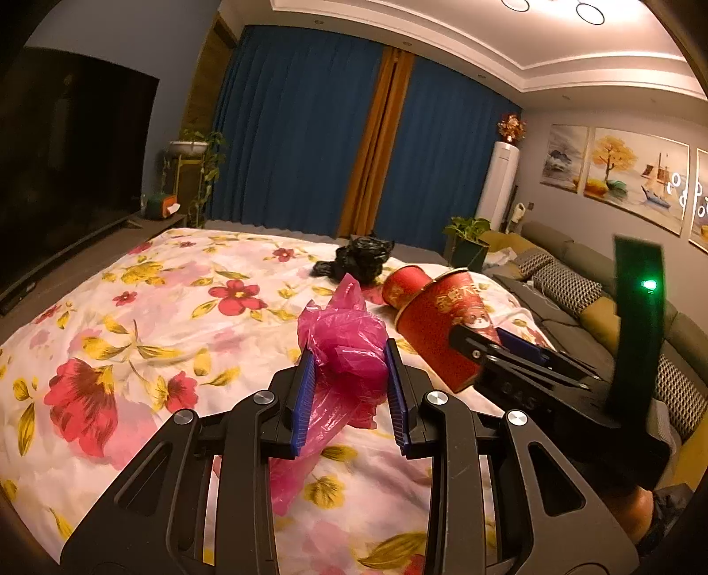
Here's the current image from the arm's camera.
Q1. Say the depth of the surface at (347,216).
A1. About 297 centimetres.

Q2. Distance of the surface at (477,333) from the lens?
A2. About 16 centimetres.

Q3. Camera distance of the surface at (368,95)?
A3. About 241 centimetres.

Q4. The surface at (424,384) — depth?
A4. About 8 centimetres.

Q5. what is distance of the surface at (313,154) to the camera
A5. About 263 centimetres.

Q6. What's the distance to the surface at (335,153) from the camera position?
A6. About 266 centimetres.

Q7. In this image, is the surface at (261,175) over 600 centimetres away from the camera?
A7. No.

